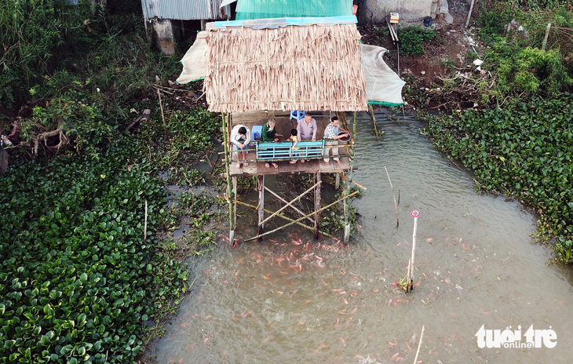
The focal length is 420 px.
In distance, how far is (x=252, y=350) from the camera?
856cm

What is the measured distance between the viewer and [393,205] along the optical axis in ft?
39.1

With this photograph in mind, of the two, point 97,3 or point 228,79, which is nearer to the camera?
point 228,79

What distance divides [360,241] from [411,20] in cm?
1065

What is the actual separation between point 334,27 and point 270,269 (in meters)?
5.86

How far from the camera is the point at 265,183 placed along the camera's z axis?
1242 centimetres

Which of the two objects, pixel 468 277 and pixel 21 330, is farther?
pixel 468 277

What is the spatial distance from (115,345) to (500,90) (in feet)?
46.5

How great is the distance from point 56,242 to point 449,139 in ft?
39.2

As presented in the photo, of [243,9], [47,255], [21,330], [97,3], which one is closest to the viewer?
[21,330]

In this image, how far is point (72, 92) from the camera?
12750 mm

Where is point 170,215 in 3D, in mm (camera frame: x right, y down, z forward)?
(-3133, 903, 11234)

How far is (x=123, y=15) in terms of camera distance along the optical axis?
15984mm

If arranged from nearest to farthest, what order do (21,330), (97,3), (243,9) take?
(21,330) → (243,9) → (97,3)

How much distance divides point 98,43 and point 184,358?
1163 centimetres

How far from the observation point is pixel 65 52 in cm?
1384

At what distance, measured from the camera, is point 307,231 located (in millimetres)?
11180

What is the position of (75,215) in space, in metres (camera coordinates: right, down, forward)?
(-5.29, 0.84, 10.41)

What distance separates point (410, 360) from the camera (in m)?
8.37

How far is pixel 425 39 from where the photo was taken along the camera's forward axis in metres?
16.4

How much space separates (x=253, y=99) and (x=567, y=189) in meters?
8.88

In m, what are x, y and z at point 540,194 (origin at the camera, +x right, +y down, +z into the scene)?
(7.09, 0.34, 11.59)

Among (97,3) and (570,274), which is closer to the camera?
(570,274)
